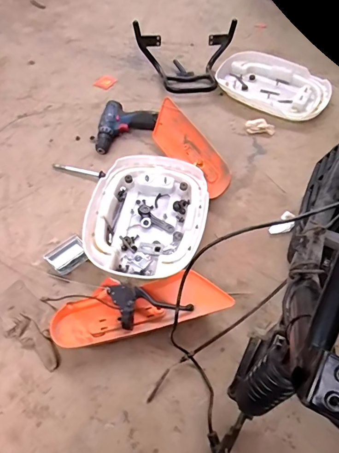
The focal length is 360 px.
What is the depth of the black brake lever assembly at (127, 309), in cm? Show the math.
Opposite edges: (121, 326), (192, 304)
True size: about 15.3 cm
Size in pixels = sqrt((192 - 121)^2 + (326 - 304)^2) = 74 px
Distance from the camera = focal length * true size / size in pixels = 360 * 15.3 / 74 = 74.4 cm
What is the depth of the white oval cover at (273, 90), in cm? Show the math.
Opposite edges: (219, 66), (327, 106)
True size: about 40.4 cm
Size in pixels = sqrt((327 - 219)^2 + (106 - 66)^2) = 115 px
Distance from the camera = focal length * true size / size in pixels = 360 * 40.4 / 115 = 126.5 cm
